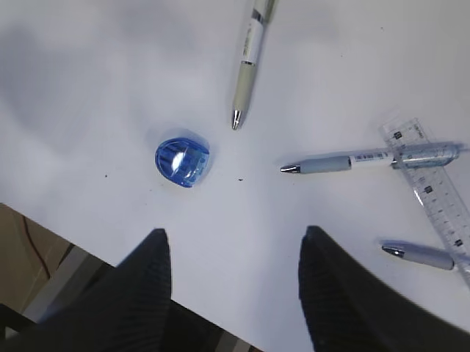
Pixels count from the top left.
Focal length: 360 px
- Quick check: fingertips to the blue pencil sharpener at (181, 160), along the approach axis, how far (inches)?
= 6.6
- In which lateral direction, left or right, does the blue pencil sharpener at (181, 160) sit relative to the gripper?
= left
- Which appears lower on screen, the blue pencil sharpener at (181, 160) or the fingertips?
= the fingertips
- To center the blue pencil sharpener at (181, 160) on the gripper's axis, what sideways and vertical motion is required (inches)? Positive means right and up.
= [-1.5, -1.8]
